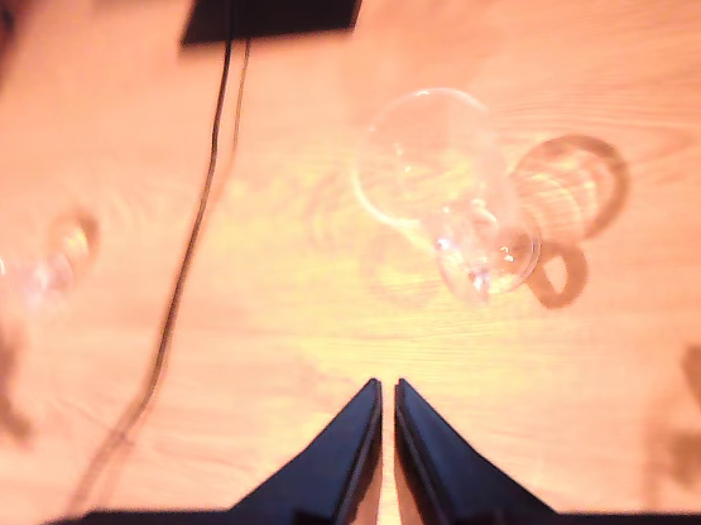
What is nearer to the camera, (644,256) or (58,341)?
(644,256)

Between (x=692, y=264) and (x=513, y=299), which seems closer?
(x=692, y=264)

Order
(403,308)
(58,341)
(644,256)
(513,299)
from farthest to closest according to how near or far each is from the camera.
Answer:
(58,341) → (403,308) → (513,299) → (644,256)

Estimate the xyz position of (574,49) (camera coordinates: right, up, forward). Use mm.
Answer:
(138, 131, 352)

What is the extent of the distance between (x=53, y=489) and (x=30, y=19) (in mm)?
560

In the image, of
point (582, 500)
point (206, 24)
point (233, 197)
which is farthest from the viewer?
point (206, 24)

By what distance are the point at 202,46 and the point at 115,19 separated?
0.15 metres

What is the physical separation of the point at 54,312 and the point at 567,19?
45.3 centimetres

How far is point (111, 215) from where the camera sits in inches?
19.98

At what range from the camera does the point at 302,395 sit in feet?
1.18

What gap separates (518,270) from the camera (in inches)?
12.62

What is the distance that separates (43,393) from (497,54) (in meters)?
0.43

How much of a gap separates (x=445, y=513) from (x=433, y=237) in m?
0.28

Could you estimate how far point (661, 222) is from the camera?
0.29 metres

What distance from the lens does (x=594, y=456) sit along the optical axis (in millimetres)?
272

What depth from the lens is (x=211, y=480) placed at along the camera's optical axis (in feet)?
1.21

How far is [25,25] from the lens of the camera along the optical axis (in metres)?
0.71

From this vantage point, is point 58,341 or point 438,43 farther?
point 58,341

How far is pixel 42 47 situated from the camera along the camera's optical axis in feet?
2.21

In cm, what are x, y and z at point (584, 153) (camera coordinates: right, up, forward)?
(13.4, 6.3, 32.6)

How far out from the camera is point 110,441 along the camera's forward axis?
420mm

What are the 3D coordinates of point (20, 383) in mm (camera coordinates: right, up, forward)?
(-270, -100, 487)

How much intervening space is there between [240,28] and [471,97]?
239 millimetres
